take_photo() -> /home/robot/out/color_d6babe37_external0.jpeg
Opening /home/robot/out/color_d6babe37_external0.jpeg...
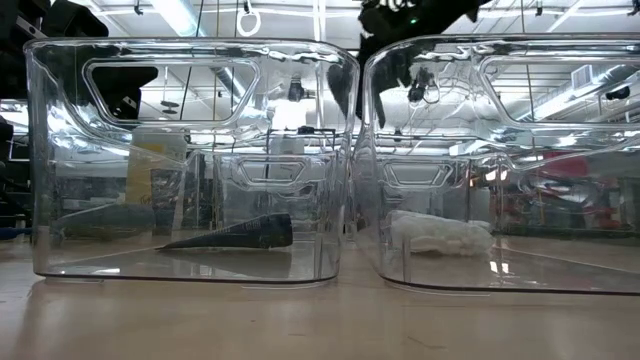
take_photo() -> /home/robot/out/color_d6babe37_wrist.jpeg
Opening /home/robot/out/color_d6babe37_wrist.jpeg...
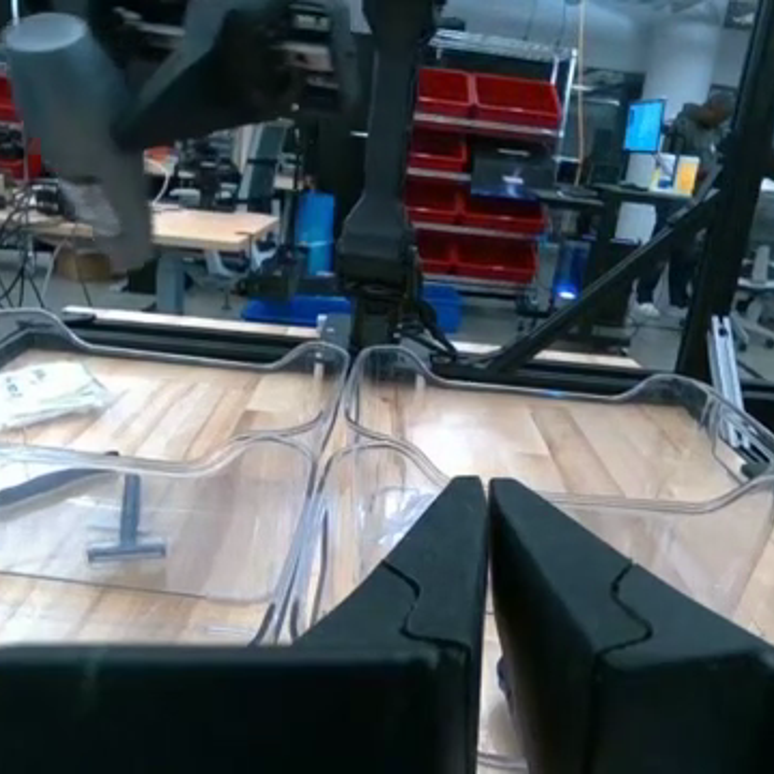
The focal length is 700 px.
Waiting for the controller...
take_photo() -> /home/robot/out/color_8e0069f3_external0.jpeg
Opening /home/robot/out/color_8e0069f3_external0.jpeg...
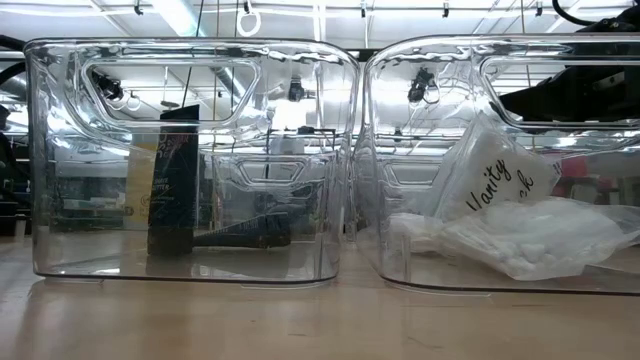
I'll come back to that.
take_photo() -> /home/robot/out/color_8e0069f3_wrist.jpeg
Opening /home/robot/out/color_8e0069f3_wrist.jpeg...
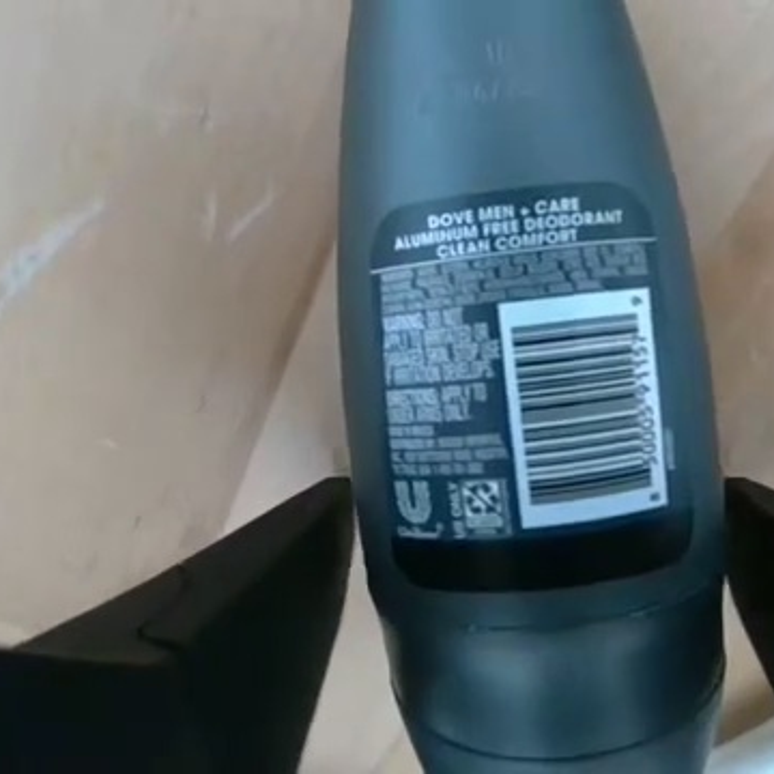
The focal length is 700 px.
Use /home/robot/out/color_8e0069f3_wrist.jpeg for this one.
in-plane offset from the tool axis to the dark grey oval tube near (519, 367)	Left by 0.6 cm, up by 3.5 cm
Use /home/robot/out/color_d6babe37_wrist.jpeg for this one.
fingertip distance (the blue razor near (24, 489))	36.4 cm
